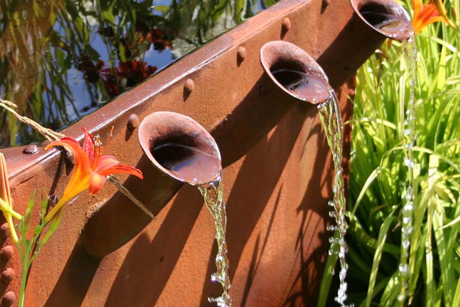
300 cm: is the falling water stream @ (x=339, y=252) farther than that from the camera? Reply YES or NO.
NO.
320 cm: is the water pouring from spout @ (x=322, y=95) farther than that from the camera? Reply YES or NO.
NO.
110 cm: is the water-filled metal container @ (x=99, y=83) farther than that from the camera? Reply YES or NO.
YES.
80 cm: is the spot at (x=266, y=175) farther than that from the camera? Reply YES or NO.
YES.
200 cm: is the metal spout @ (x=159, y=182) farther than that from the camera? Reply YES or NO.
NO.
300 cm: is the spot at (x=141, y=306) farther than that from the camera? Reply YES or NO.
NO.
